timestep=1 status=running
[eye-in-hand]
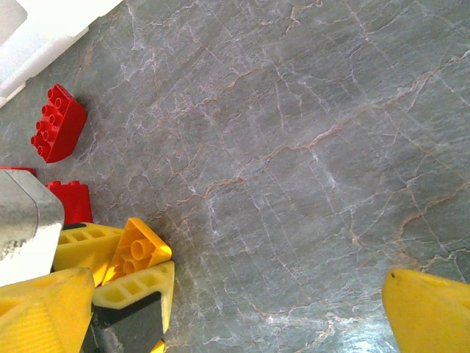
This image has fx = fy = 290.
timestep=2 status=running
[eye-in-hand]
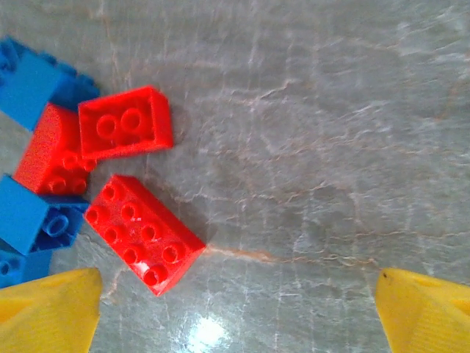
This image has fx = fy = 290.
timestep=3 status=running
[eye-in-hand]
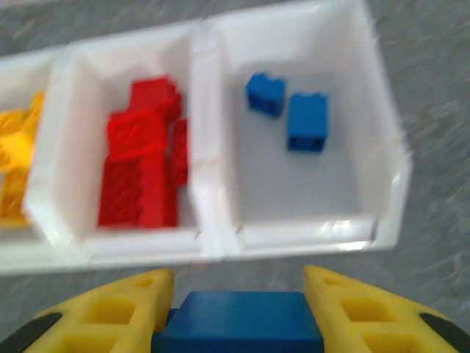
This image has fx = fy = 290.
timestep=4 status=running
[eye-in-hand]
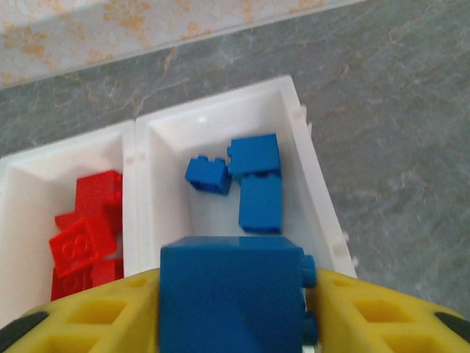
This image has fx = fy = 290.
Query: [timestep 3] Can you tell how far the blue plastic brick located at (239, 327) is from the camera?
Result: 7.1 centimetres
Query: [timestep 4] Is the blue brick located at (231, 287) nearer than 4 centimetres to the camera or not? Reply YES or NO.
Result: NO
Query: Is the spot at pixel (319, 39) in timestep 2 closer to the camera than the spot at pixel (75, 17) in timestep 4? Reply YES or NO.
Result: YES
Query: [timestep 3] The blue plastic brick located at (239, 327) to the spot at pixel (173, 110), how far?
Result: 23.2 centimetres
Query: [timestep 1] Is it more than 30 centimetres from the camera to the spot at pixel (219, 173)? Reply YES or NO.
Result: NO
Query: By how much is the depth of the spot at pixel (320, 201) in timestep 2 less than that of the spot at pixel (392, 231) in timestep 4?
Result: 7.4 centimetres
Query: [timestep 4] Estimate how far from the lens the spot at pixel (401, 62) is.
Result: 27.8 centimetres
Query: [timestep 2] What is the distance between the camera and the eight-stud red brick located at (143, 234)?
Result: 14.8 centimetres
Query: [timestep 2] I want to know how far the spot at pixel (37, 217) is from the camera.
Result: 15.5 centimetres
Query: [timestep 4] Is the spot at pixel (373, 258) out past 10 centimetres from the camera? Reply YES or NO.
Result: YES
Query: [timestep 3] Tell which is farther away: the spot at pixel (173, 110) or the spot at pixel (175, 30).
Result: the spot at pixel (173, 110)
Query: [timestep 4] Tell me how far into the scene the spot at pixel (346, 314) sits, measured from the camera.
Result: 6.3 centimetres
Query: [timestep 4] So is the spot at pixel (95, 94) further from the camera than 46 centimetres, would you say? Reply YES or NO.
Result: NO
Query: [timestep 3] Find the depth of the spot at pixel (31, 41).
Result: 37.4 centimetres
